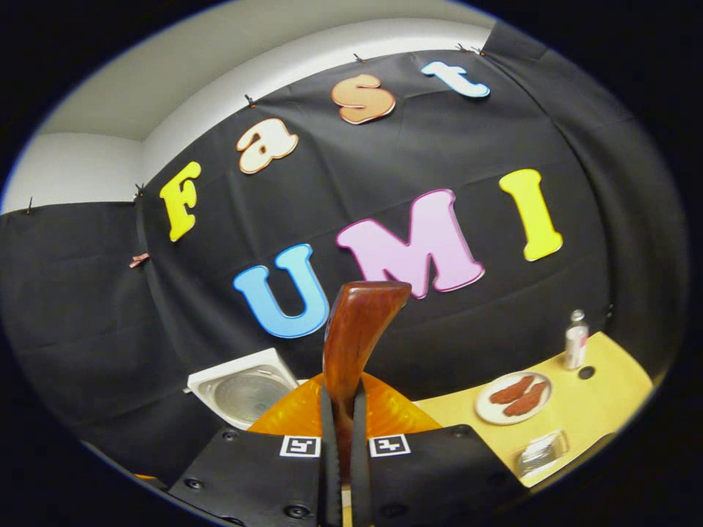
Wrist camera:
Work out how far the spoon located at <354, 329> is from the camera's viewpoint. 0.101 m
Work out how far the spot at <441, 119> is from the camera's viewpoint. 0.595 m
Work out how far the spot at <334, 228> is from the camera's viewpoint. 0.693 m
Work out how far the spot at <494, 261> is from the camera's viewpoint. 0.598 m
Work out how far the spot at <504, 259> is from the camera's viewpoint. 0.589 m
